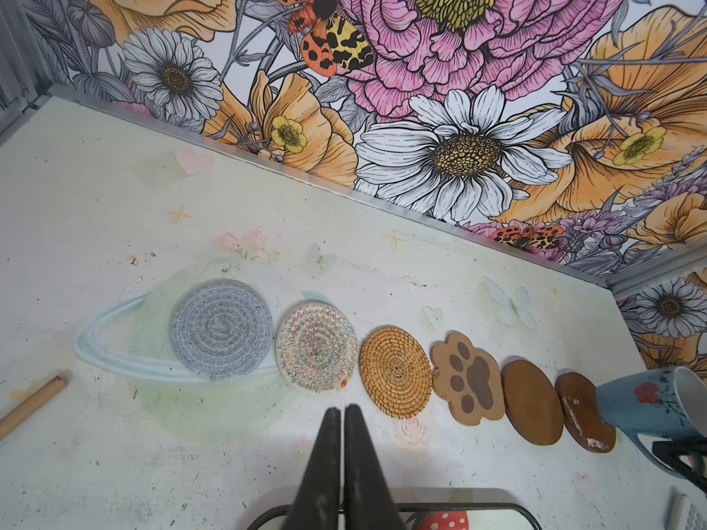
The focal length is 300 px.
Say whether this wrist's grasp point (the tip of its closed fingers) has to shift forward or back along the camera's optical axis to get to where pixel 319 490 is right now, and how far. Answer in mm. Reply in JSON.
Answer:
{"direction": "back", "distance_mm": 31}

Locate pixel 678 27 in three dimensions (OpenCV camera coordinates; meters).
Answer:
(0.374, -0.255, 0.347)

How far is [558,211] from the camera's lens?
0.587m

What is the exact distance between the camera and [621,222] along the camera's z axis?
0.605 metres

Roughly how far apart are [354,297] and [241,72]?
13.12 inches

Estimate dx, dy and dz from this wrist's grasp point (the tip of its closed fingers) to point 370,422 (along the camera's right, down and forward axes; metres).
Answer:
(0.023, 0.125, 0.263)

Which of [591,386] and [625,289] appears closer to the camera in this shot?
[591,386]

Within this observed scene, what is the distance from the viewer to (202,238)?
379mm

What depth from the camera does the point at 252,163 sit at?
469mm

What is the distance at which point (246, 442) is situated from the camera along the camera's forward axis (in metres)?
0.300

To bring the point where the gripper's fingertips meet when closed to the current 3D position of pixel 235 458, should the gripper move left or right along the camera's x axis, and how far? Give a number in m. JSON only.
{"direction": "left", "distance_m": 0.111}

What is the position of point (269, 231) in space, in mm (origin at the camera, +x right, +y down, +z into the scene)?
(-121, -46, 424)

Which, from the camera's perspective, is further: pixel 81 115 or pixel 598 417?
pixel 598 417

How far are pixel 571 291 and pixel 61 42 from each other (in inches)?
37.93

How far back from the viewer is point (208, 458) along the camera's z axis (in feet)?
0.927

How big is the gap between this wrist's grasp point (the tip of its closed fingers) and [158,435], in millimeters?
270

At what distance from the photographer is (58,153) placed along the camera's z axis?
35.2 centimetres

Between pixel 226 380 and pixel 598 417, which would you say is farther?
pixel 598 417

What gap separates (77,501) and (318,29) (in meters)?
0.495

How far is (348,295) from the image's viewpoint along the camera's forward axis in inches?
16.87

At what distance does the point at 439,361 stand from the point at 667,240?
1.988 ft

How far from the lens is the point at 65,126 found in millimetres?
371

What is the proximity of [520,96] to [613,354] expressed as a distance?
1.701 ft

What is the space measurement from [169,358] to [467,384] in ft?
1.240

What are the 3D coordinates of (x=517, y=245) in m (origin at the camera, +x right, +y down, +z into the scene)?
(0.367, -0.043, 0.679)

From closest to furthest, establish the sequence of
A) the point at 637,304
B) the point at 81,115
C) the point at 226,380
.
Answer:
the point at 226,380, the point at 81,115, the point at 637,304

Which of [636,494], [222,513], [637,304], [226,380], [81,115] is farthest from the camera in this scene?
[637,304]
